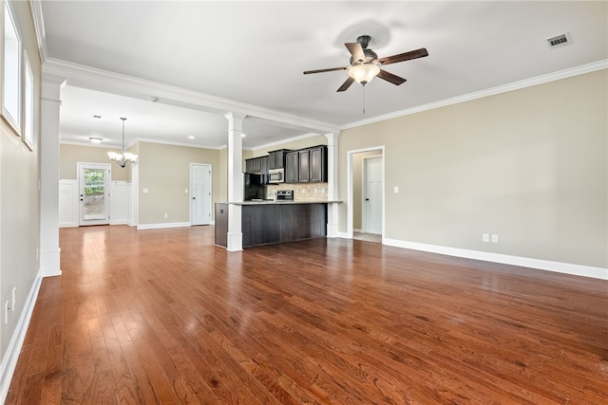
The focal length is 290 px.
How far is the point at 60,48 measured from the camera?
3186 millimetres

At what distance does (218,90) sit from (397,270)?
3.74 metres

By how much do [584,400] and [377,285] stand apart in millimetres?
1899

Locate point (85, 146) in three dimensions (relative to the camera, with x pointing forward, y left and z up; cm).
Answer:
(905, 685, 176)

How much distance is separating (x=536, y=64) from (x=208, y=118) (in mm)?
5476

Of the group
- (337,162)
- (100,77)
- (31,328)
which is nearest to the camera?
(31,328)

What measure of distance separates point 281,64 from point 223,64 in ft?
2.35

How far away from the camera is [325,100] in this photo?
16.0ft

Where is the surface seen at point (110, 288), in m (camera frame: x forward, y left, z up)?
(3.08, 2.07, -0.93)

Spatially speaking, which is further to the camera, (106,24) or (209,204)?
(209,204)

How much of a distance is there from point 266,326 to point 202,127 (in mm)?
5910

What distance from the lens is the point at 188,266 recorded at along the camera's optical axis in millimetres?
4023

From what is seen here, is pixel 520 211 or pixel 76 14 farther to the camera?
pixel 520 211

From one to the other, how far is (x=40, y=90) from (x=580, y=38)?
598 centimetres

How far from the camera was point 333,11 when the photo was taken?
2551 millimetres

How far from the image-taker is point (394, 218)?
572cm

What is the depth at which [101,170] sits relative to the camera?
9.33 m

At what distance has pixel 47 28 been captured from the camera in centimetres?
281

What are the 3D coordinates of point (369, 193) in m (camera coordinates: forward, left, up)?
(7.83, -1.77, 0.26)

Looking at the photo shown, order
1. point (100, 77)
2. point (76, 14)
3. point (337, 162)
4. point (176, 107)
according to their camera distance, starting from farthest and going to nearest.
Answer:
1. point (337, 162)
2. point (176, 107)
3. point (100, 77)
4. point (76, 14)

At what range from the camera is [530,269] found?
12.9 ft

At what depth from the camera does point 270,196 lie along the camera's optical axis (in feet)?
30.9

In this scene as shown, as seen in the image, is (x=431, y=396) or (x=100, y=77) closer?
(x=431, y=396)
